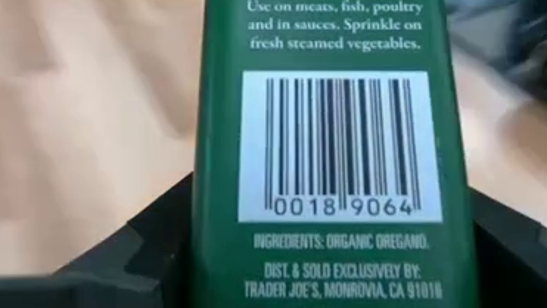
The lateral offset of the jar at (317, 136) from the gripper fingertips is 0.5 cm to the left.
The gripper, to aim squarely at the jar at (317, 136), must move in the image up.
